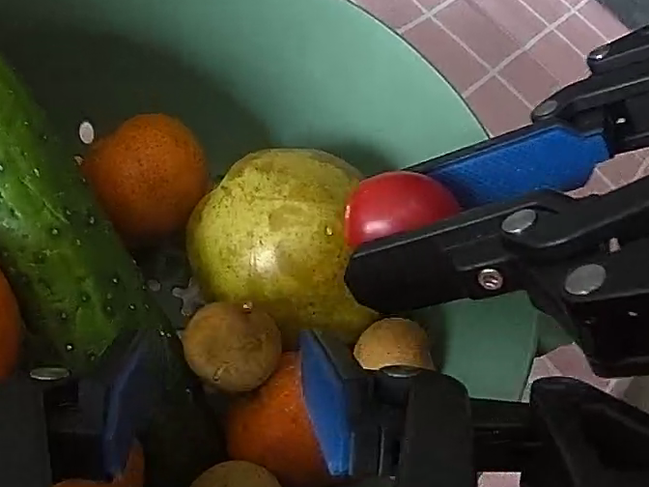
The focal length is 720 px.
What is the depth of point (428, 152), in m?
0.227
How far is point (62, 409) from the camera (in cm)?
10.0
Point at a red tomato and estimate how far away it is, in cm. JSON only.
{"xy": [400, 203], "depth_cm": 16.5}
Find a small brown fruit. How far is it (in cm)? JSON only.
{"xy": [233, 345], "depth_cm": 18.7}
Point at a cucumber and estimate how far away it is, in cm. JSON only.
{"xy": [28, 203], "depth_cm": 18.3}
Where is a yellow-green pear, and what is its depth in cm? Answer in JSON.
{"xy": [269, 232], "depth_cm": 20.3}
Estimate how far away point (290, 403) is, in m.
0.189
